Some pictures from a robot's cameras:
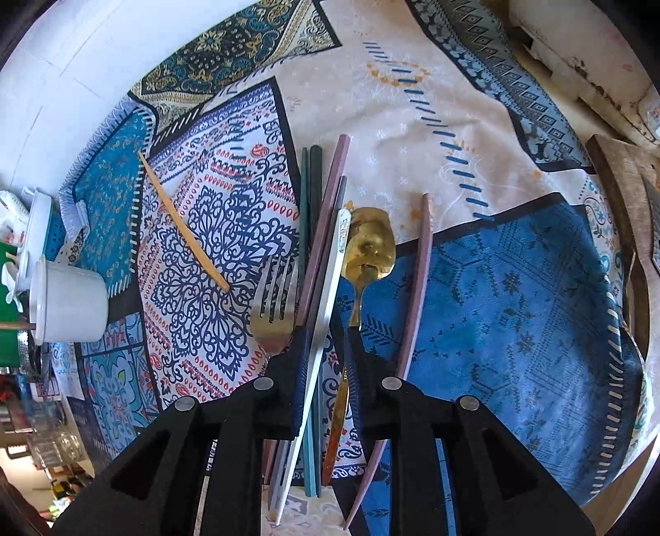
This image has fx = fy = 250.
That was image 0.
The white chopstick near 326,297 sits 0.128 meters from the camera.
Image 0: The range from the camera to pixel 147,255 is 0.191 meters.
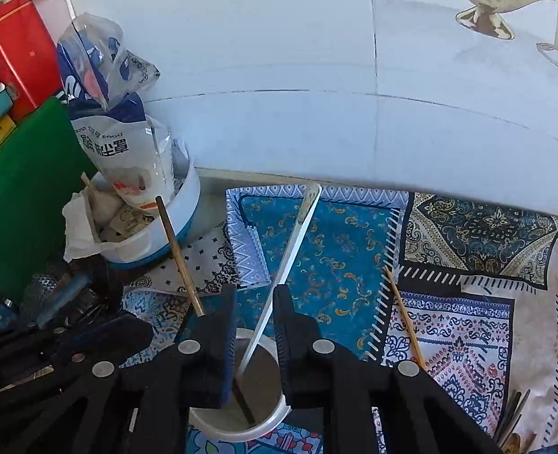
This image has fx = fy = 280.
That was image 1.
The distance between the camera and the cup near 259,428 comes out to 0.158 meters.
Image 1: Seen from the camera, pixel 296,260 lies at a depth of 0.339 meters.
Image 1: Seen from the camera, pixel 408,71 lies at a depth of 0.196 meters.
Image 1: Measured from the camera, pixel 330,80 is 0.232 meters away.
